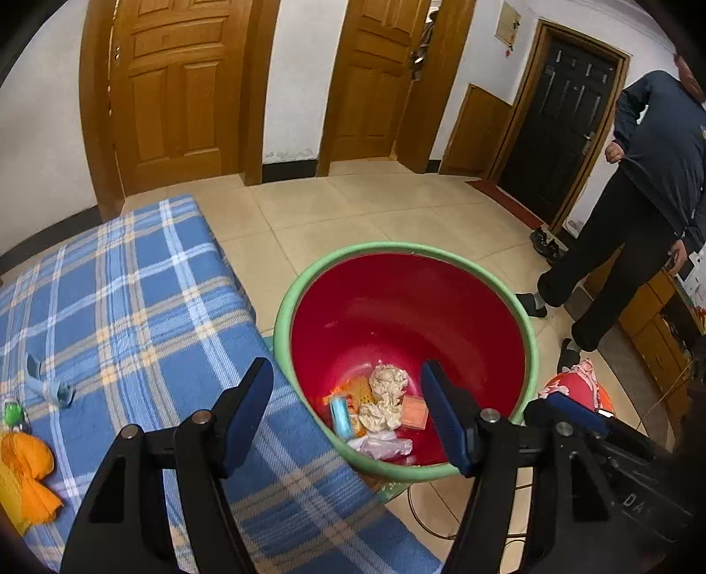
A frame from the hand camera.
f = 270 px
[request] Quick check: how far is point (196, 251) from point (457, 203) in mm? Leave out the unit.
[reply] 1912
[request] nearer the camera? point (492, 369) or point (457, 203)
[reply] point (492, 369)
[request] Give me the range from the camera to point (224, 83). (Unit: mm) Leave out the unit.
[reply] 1042
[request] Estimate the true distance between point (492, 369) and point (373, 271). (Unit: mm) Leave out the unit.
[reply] 181
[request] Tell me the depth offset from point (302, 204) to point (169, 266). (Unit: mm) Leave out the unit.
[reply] -1158
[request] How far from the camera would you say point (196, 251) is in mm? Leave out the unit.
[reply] 215
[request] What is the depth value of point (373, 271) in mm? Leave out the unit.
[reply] 313
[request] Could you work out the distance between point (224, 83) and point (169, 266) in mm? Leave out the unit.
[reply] 1504
